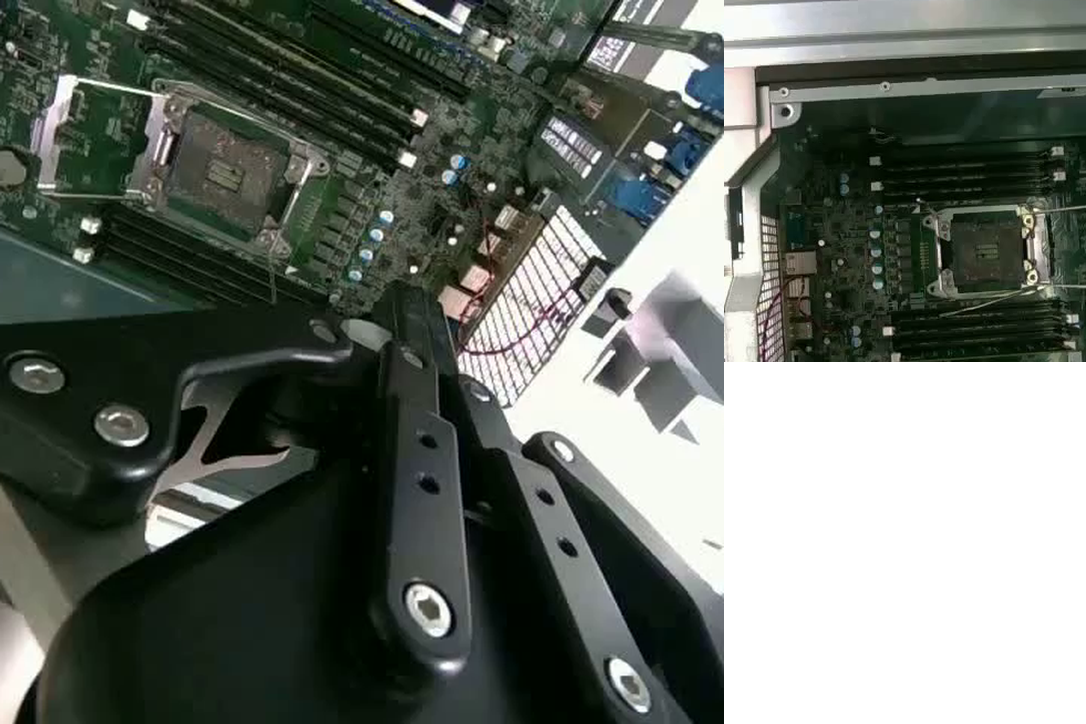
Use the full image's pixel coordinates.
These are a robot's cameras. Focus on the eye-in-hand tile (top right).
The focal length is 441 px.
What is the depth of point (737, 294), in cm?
21.7
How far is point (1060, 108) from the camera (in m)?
0.290
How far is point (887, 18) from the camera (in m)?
0.391
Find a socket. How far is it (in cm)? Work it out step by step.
Pixel: (982, 256)
Endpoints: (984, 214), (989, 290)
Apparent span = √((989 − 984)² + (290 − 214)²) = 76 px
Physical span ≈ 6.3 cm
Distance = focal length × physical span ÷ apparent span = 441 × 6.3 ÷ 76 = 36.6 cm
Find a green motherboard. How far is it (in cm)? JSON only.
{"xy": [860, 298], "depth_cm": 36.1}
